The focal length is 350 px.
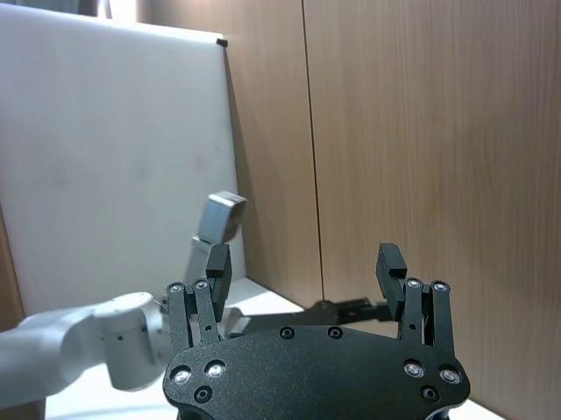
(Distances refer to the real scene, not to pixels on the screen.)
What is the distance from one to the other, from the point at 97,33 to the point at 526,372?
936 mm

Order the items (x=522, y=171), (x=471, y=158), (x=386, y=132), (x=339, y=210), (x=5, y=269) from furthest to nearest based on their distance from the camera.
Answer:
1. (x=5, y=269)
2. (x=339, y=210)
3. (x=386, y=132)
4. (x=471, y=158)
5. (x=522, y=171)

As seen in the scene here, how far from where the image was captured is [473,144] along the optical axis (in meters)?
0.408

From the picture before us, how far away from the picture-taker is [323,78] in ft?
1.956

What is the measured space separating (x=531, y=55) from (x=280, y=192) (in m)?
0.518

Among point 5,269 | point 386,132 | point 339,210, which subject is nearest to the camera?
point 386,132

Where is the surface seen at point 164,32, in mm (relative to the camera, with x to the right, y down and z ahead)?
(-274, -413, 796)

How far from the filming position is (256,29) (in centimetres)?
74.0

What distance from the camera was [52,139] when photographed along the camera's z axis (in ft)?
2.289

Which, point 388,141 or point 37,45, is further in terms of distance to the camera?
point 37,45

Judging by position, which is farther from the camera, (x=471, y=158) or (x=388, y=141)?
(x=388, y=141)

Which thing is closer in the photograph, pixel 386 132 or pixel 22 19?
pixel 386 132

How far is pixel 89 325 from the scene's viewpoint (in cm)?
34.4

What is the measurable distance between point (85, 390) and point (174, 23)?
1.099 meters

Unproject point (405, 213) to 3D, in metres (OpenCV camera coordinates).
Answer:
(0.182, 0.006, 0.508)

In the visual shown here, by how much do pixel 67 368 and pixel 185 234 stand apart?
0.570 metres

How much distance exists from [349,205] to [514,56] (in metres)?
0.316

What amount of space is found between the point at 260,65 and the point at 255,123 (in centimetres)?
13.2

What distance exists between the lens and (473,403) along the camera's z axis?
45.9 cm

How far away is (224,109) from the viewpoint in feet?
2.969

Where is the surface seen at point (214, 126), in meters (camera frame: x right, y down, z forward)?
(-0.176, -0.217, 0.894)

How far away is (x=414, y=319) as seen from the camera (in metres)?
0.141

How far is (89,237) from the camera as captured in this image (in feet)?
2.493
